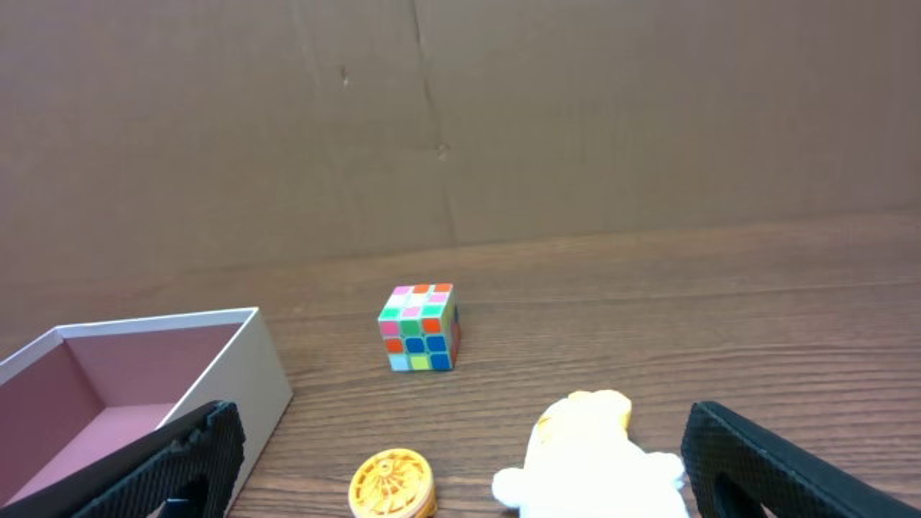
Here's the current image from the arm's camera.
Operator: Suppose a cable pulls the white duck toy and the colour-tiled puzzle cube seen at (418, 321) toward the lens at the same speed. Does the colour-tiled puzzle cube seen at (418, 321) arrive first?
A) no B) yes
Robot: A) no
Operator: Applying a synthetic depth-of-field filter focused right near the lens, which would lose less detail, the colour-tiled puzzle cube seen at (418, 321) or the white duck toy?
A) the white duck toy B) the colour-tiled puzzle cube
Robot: A) the white duck toy
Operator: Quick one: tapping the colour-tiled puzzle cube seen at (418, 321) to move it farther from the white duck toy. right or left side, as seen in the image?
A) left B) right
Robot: B) right
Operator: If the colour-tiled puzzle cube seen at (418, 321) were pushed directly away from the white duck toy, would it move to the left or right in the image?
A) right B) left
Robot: B) left
